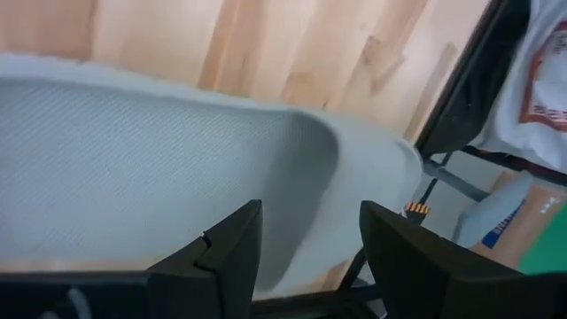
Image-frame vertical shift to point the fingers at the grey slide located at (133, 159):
up
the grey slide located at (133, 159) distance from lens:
13 centimeters
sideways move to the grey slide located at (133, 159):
8 centimeters to the left
